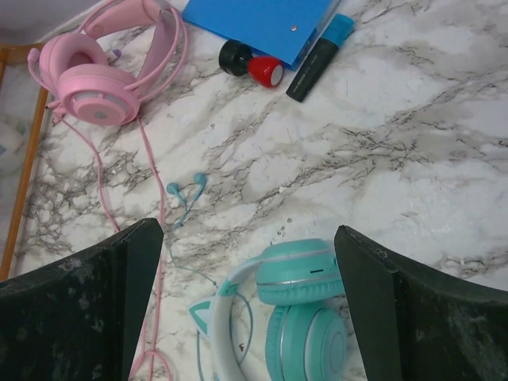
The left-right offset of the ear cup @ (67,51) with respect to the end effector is 25.8 cm to the left.
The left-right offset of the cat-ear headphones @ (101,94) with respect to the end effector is 19.5 cm to the left.
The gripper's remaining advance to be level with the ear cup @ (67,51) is 35.2 cm.
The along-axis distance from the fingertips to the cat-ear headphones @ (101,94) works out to 27.7 cm.
